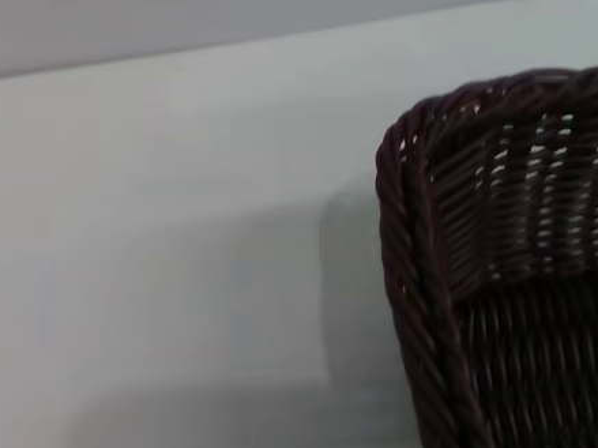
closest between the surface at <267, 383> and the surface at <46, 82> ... The surface at <267, 383>.
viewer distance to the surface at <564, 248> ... 0.362 m.
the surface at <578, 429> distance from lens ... 0.331 m.
